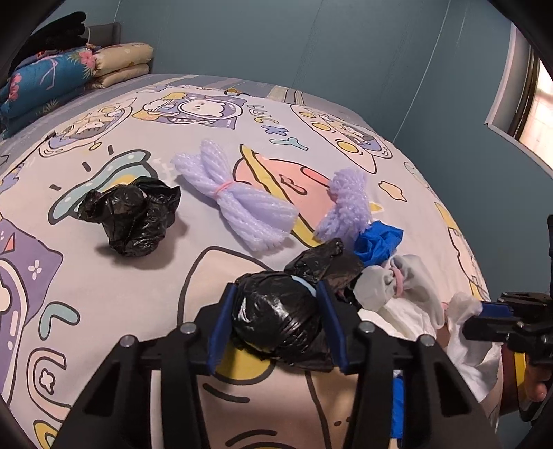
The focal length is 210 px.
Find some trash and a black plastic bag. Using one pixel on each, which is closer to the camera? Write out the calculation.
Trash: pixel (331, 262), depth ≈ 14.5 cm
Black plastic bag: pixel (135, 214), depth ≈ 12.2 cm
Compare the depths: 12.2 < 14.5
Answer: black plastic bag
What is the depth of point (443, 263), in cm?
22.0
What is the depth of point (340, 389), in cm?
10.7
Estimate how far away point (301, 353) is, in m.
0.098
